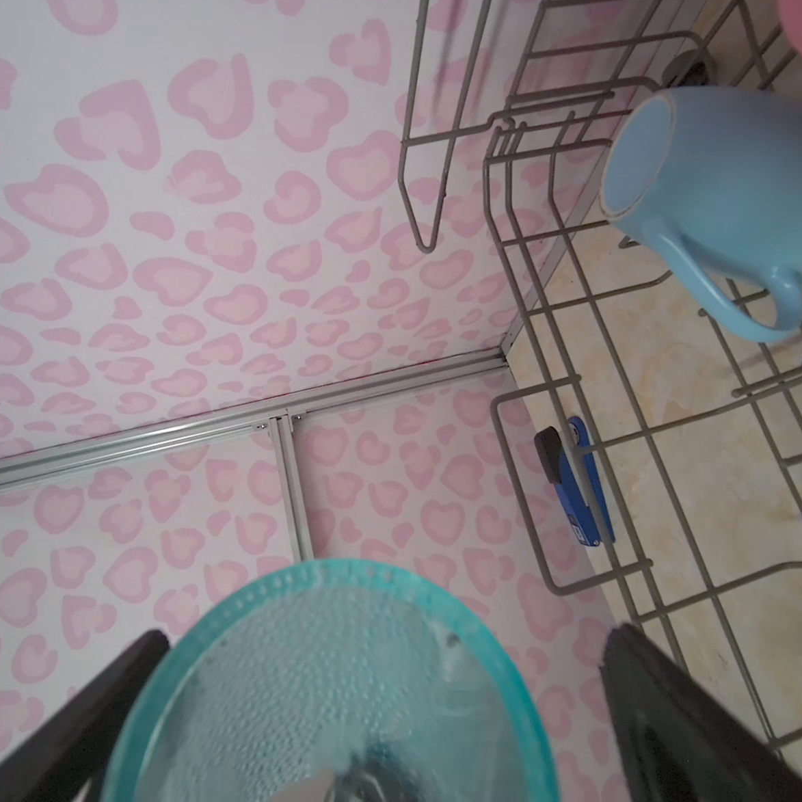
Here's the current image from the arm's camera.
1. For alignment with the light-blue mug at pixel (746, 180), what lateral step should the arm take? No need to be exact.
right by 7 inches
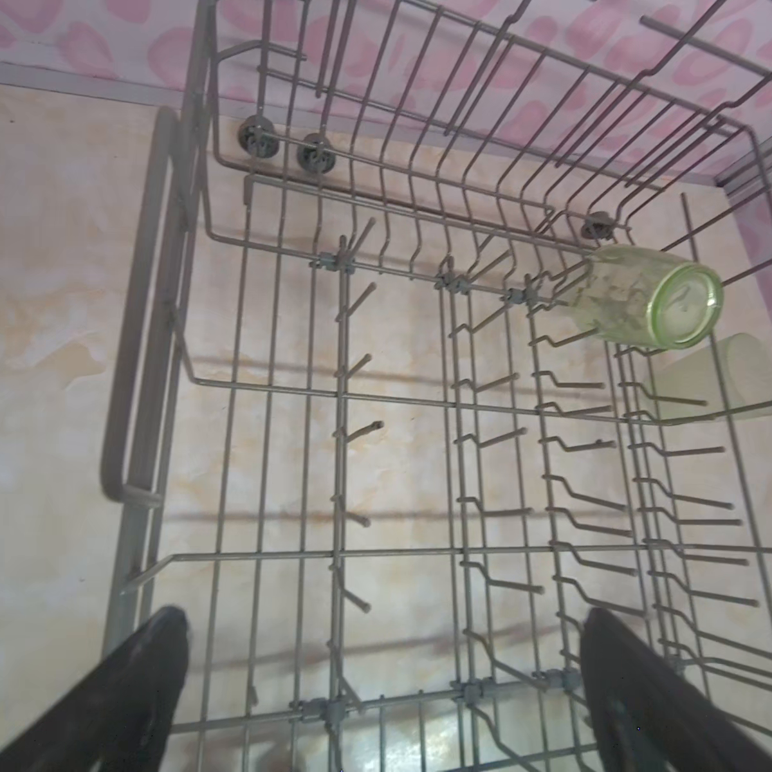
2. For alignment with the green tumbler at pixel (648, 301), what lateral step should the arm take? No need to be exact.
right by 8 inches
